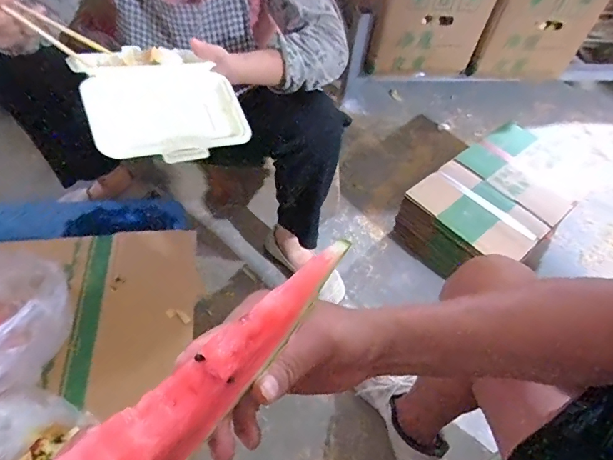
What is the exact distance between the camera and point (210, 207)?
1.072 meters

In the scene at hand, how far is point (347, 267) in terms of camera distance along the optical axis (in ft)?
3.310

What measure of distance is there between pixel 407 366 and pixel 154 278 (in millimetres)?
624

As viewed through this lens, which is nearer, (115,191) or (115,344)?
(115,344)

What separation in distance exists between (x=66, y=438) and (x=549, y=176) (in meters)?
1.159

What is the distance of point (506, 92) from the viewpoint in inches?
55.55

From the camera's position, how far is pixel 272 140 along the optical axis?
0.790 meters

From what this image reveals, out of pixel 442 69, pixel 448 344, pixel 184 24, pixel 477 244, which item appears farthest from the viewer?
pixel 442 69

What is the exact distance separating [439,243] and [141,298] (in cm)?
66.1

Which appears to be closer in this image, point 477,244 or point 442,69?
point 477,244

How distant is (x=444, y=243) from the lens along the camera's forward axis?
3.290 ft

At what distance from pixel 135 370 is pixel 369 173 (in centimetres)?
81.0

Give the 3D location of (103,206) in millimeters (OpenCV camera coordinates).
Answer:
(-412, -47, 874)

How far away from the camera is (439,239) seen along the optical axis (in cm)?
100.2

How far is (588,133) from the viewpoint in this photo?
1422 mm

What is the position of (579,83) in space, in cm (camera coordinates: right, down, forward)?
(98.7, -52.9, 156.1)

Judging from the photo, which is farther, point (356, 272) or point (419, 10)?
point (419, 10)

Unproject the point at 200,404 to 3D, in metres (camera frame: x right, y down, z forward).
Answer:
(-0.044, 0.073, 0.180)

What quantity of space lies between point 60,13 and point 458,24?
0.939m

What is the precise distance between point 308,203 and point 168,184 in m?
0.398

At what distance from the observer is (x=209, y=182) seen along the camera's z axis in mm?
1035

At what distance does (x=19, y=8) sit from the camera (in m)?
0.495

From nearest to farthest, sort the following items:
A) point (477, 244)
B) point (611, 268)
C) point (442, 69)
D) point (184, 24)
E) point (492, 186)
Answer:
point (184, 24) → point (477, 244) → point (492, 186) → point (611, 268) → point (442, 69)
